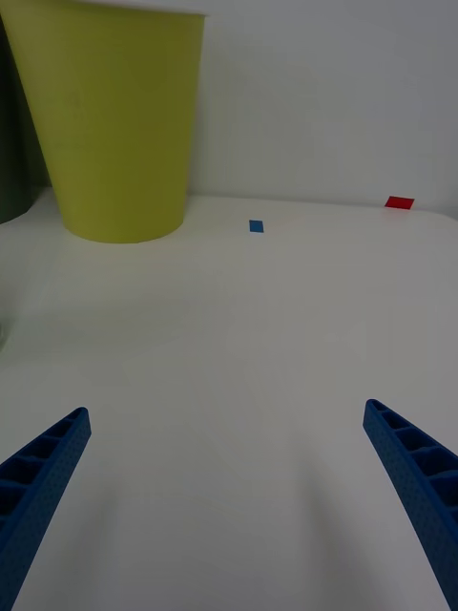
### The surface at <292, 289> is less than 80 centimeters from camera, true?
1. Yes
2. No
1. Yes

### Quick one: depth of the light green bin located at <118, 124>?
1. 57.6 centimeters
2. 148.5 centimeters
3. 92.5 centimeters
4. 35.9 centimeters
4. 35.9 centimeters

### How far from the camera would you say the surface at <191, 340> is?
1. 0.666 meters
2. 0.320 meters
2. 0.320 meters

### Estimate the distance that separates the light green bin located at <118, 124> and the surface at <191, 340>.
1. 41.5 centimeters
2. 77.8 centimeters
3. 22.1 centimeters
3. 22.1 centimeters

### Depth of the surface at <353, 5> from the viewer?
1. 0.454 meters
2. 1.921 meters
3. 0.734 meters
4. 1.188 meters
1. 0.454 meters

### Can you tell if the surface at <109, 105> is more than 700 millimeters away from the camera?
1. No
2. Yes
1. No

